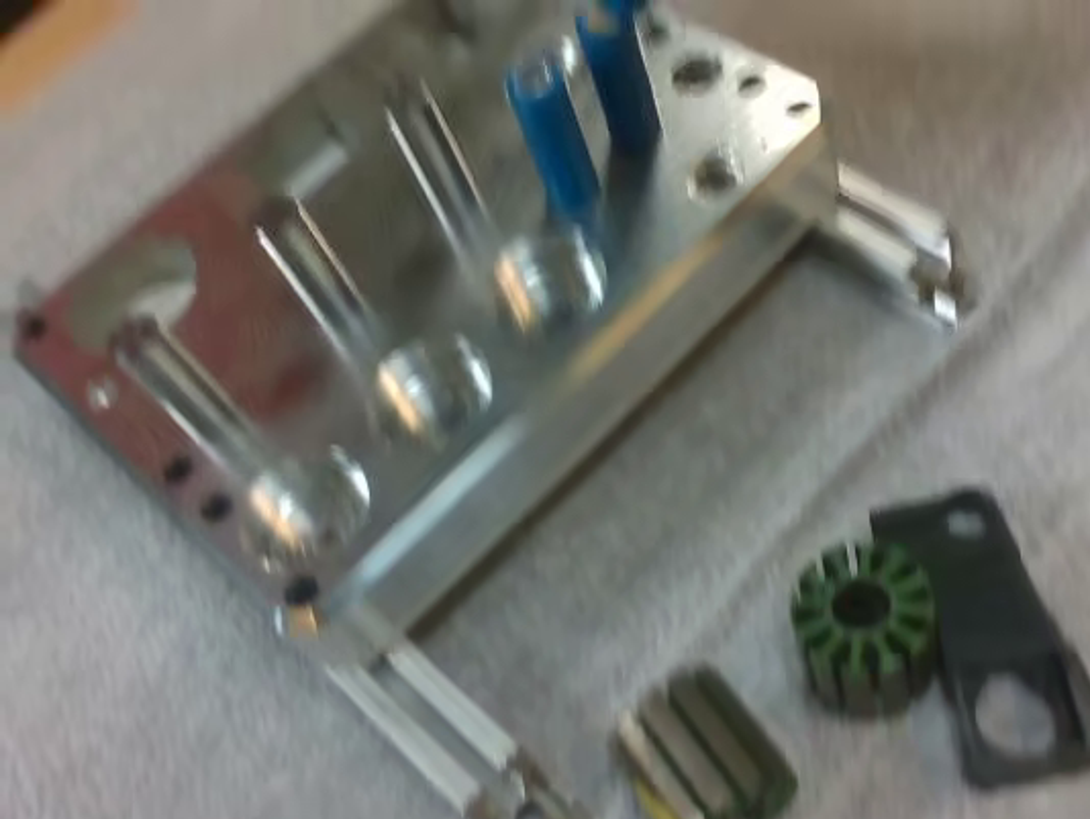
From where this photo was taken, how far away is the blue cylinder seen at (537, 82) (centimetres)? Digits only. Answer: 37.9
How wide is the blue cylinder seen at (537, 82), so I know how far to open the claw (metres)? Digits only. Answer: 0.018
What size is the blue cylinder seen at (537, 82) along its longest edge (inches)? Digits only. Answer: 2.1
